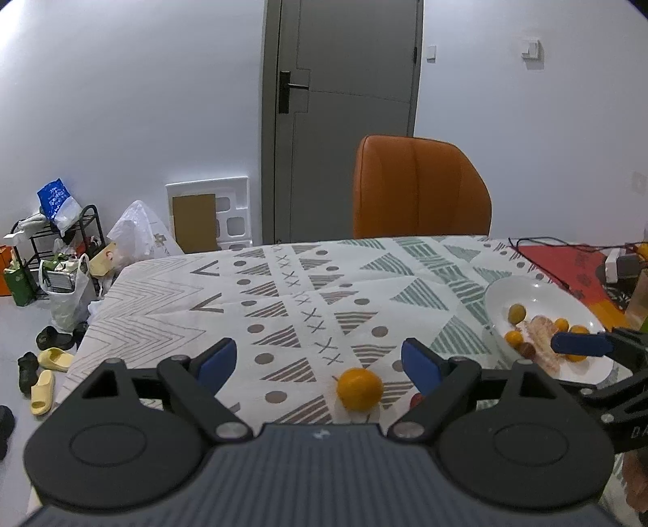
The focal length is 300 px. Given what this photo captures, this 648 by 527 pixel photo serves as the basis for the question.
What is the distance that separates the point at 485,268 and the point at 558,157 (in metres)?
0.73

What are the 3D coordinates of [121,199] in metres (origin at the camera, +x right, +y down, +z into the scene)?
(-1.122, -0.400, 1.393)

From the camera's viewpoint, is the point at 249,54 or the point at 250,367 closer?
the point at 250,367

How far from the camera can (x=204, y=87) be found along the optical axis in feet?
4.06

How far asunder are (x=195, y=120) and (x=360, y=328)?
1.47 metres

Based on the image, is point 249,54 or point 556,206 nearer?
point 556,206

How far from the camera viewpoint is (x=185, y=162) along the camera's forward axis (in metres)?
1.41

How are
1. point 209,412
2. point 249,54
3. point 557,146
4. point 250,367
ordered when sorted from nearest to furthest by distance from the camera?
point 209,412, point 250,367, point 557,146, point 249,54

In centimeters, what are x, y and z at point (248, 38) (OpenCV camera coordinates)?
(-36.7, -117.2, 115.4)

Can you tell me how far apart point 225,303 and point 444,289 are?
0.29 meters

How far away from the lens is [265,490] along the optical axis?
0.04 metres

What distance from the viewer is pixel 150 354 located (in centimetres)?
26.6

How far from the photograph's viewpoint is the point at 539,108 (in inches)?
30.06

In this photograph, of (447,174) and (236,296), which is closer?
(236,296)

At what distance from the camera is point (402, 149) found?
2.477ft

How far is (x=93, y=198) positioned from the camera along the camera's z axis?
1.33 metres

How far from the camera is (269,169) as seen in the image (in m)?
1.56

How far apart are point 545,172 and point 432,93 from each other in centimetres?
85.8

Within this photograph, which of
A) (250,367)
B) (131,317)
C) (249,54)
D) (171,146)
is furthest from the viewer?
(171,146)

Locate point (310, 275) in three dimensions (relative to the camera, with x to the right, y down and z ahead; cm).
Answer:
(-1.4, 0.6, 41.1)

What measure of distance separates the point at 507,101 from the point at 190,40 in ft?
4.91

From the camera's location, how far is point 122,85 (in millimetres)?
1083

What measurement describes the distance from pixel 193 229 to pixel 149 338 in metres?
1.40
